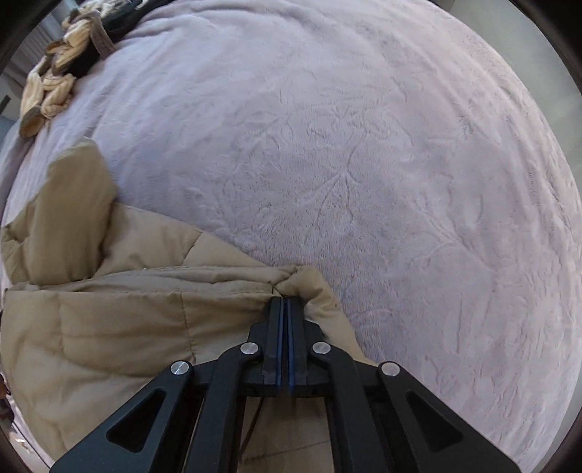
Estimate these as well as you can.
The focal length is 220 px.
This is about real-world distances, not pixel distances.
**Question:** Next, the distance between pixel (417, 265) and pixel (204, 140). Tell me briefly.
**Answer:** Roughly 169 mm.

**Question:** What is the depth value of pixel (405, 165)? Tell me briefly.
**Answer:** Its depth is about 129 mm.

**Question:** is pixel (393, 165) closer than 300 mm to the camera
(yes/no)
**Answer:** yes

**Question:** Check: pixel (175, 210) nearer than 100 mm to camera? (yes/no)
**Answer:** no

**Question:** distance from camera to pixel (174, 205)? Tell me briefly.
**Answer:** It's about 140 mm away.

**Question:** Work out how far pixel (418, 377) is from the camera's viewpoint. Tell me briefly.
**Answer:** Maybe 107 mm.

**Question:** Report the depth value at pixel (417, 265). Tell me briefly.
**Answer:** That's 119 mm.

**Question:** Guess how far pixel (204, 140) is from the lens. Tell me briefly.
**Answer:** Pixel (204, 140) sits about 147 mm away.

